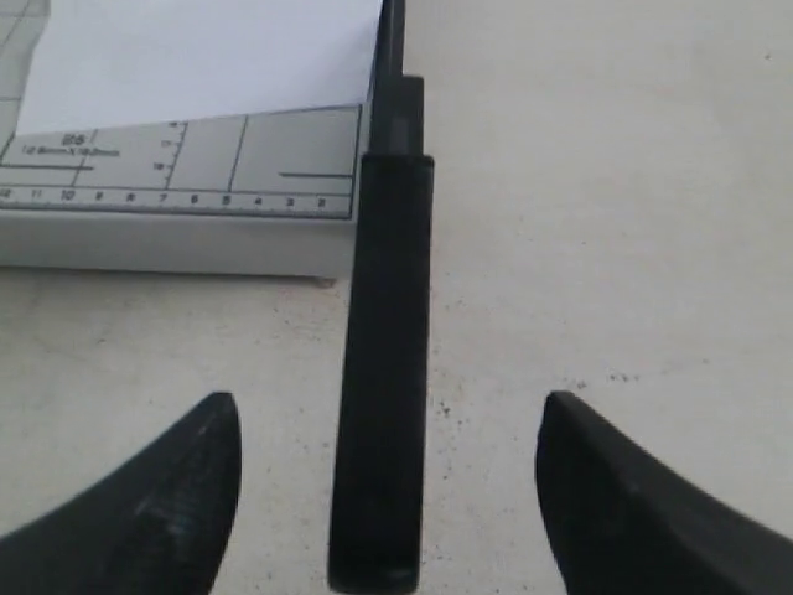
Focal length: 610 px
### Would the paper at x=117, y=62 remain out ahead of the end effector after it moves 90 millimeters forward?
yep

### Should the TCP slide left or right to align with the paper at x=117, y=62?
Looks like left.

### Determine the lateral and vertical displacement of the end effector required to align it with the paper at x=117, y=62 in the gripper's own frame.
It's 103 millimeters to the left and 65 millimeters up.

